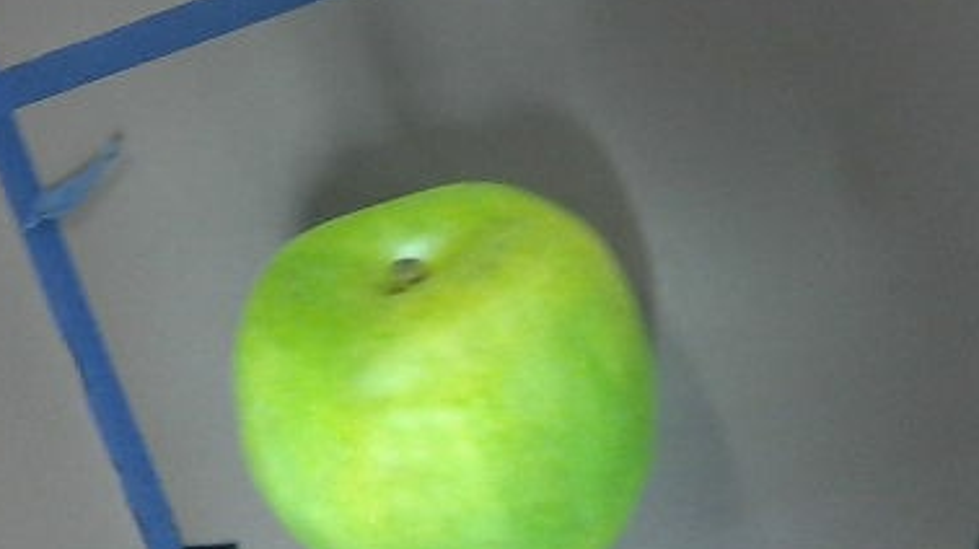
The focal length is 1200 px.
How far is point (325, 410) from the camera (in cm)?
21.7
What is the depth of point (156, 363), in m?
0.288
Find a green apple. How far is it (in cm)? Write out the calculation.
Location: (446, 356)
Endpoints: (244, 452), (649, 351)
Span in pixels = √((649 − 244)² + (452 − 351)²) = 417 px
Actual span ≈ 8.0 cm
Depth = focal length × actual span / span in pixels = 1200 × 8.0 / 417 = 23.0 cm
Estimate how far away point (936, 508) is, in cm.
27.2
